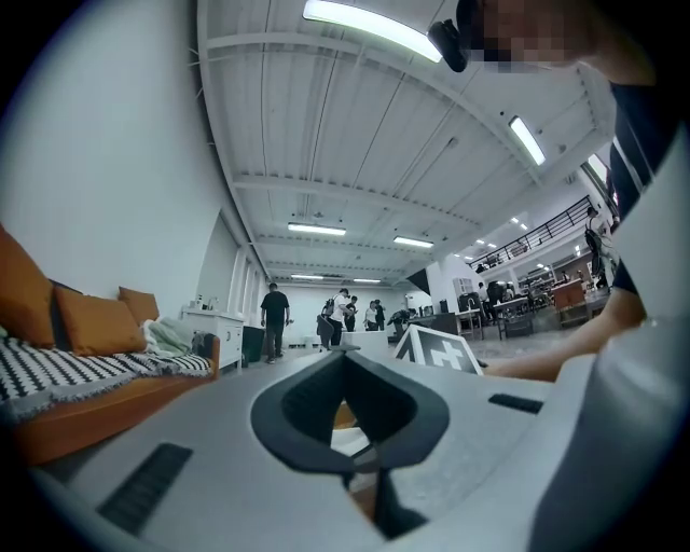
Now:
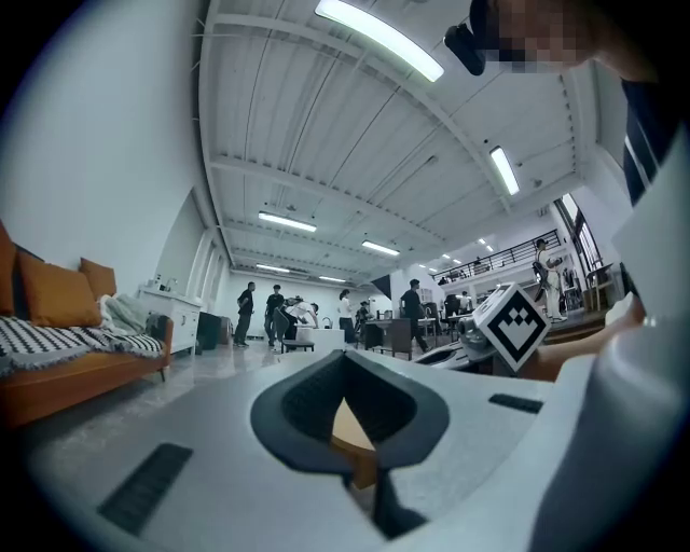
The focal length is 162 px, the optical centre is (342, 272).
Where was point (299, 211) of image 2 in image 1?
[326, 217]
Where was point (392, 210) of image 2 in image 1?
[420, 201]
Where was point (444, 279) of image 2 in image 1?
[482, 266]
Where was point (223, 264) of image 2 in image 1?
[260, 278]
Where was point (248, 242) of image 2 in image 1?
[281, 254]
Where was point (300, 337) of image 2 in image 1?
[343, 342]
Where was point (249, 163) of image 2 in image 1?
[271, 177]
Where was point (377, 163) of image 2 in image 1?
[397, 155]
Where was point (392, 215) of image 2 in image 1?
[421, 206]
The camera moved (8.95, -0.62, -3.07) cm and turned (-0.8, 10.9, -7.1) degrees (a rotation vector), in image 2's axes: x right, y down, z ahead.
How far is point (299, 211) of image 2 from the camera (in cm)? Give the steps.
In image 1: (326, 217)
Lens distortion: small
Corrected for the turn = (326, 217) rotated by (0.8, -10.9, 7.1) degrees = (301, 209)
Disparity in x = 301 − 299 = 2 px, too small to triangulate
Estimated depth ≈ 328.6 cm
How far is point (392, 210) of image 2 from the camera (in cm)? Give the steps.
In image 1: (420, 201)
Lens distortion: too large to triangulate
Estimated depth ≈ 321.4 cm
